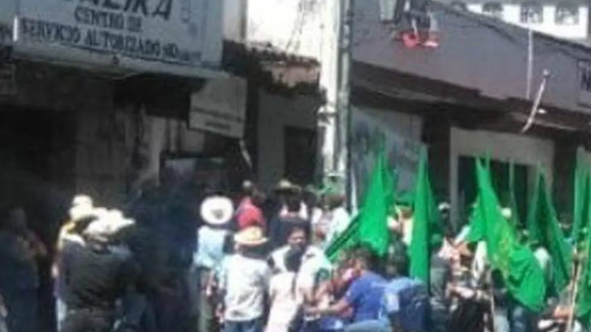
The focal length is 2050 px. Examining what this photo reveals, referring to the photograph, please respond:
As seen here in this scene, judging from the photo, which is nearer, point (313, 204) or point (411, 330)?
point (411, 330)

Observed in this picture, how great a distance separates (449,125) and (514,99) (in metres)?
1.67

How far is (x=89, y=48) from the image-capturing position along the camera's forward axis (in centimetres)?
2256

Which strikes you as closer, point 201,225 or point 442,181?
point 201,225

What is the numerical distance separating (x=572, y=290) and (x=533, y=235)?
78 cm

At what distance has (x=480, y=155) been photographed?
3465 centimetres

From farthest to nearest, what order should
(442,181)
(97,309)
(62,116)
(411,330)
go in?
(442,181) > (62,116) > (411,330) > (97,309)

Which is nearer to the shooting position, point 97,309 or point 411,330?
point 97,309

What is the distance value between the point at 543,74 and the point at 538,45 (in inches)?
20.7

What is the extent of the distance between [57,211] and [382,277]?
5.74 m

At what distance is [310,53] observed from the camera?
92.3 feet

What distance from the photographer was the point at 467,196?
34.4 m

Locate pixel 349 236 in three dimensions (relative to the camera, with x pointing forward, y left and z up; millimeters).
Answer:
(21572, -567, -741)

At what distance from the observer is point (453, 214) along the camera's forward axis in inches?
1297

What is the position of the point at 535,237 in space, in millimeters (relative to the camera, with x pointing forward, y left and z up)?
(23255, -2730, -818)

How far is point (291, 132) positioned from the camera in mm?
28650

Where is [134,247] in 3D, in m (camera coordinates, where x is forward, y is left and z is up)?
(22.57, 1.77, -0.90)

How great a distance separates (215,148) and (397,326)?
28.4 ft

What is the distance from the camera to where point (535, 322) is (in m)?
21.7

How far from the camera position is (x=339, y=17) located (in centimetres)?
2659

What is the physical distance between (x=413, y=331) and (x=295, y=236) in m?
1.86

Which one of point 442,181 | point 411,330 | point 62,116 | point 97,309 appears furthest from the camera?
point 442,181

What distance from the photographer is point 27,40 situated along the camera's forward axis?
2135cm
